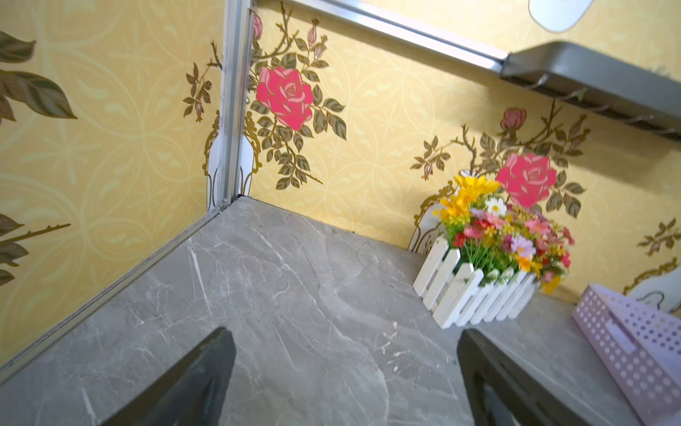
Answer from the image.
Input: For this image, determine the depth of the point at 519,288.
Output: Approximately 42.3 centimetres.
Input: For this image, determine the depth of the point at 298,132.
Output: Approximately 53.3 centimetres.
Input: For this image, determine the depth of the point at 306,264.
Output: Approximately 43.9 centimetres.
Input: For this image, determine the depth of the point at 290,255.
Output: Approximately 44.6 centimetres.
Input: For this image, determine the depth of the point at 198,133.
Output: Approximately 44.6 centimetres.
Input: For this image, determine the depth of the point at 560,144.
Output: Approximately 49.0 centimetres.
